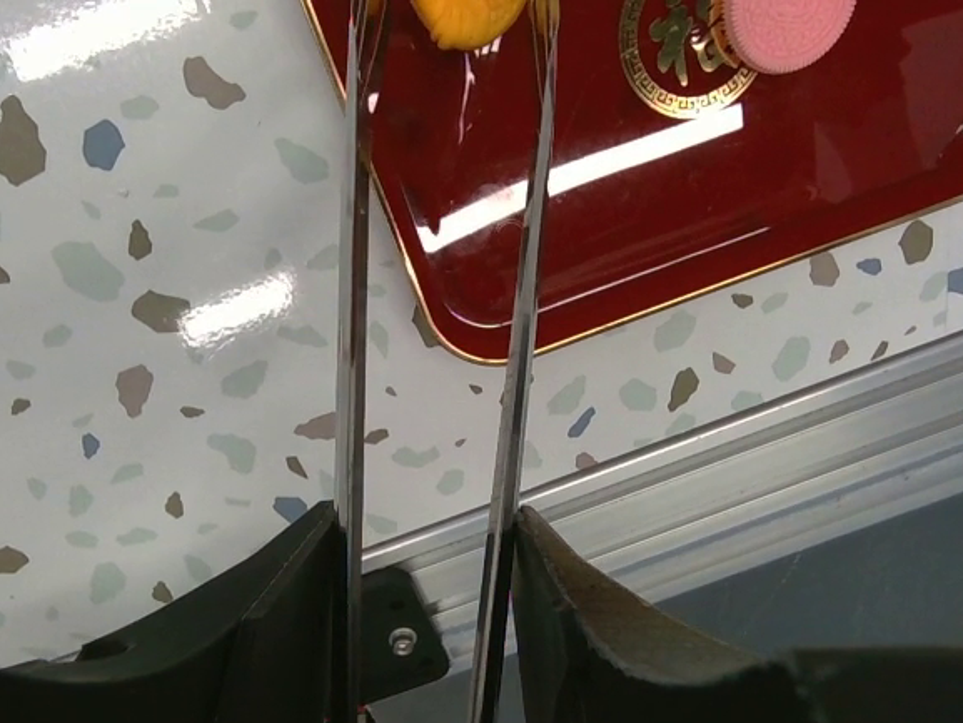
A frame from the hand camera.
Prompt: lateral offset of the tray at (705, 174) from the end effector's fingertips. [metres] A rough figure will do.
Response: Best guess: 0.10 m to the right.

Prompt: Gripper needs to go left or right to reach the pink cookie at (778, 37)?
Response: Right, I think.

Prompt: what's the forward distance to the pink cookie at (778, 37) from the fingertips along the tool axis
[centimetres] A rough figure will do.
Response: Estimated 15 cm.

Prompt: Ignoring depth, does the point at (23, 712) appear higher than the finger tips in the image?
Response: No.

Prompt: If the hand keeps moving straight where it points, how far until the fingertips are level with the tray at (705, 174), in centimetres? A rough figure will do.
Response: 14 cm in the pointing direction.

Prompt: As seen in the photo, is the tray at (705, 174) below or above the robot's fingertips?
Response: The tray at (705, 174) appears above the robot's fingertips in the photo.

